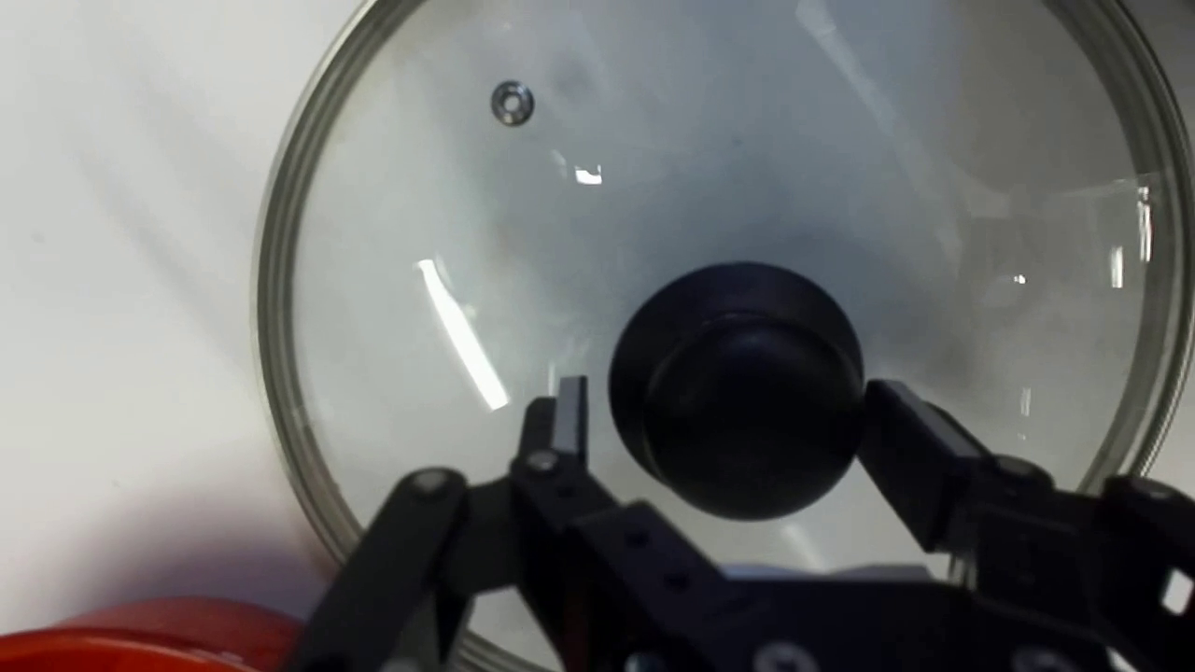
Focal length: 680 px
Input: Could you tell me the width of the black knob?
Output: 6.2 centimeters
